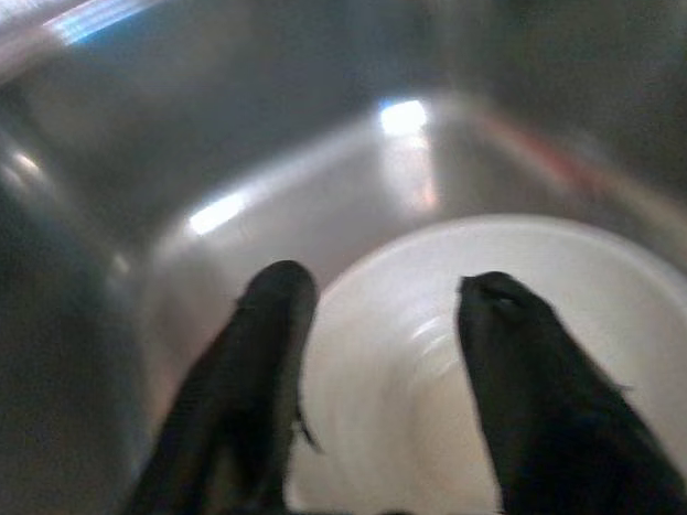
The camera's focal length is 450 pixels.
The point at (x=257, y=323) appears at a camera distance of 8 cm.
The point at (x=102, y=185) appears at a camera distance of 25 cm.
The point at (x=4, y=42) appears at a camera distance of 25 cm.
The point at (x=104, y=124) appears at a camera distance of 25 cm.
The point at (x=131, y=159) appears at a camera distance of 26 cm.
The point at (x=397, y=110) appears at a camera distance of 33 cm.
